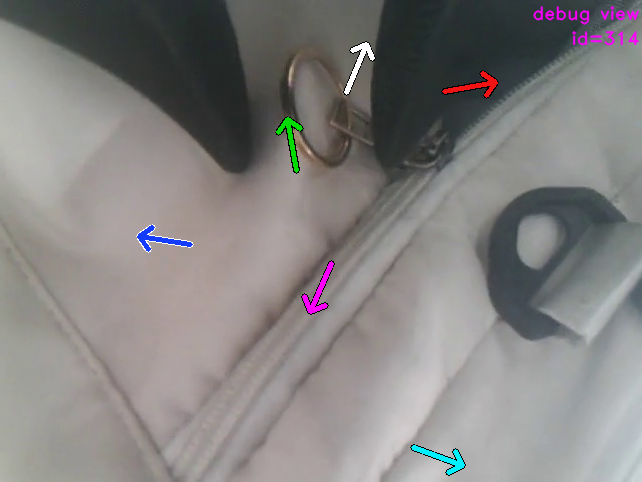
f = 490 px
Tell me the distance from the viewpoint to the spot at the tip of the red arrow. Approx. 14.1 cm.
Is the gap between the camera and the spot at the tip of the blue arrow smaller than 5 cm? Nope.
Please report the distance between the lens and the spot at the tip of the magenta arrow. Approx. 9.9 cm.
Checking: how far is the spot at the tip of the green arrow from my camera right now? Approx. 11.1 cm.
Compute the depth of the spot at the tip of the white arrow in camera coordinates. Approx. 12.3 cm.
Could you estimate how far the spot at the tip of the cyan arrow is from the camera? Approx. 9.3 cm.
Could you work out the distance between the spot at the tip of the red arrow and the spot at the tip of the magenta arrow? Approx. 9.0 cm.
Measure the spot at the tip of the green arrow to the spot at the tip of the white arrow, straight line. Approx. 3.2 cm.
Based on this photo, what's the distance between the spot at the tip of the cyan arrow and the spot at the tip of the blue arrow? Approx. 7.8 cm.
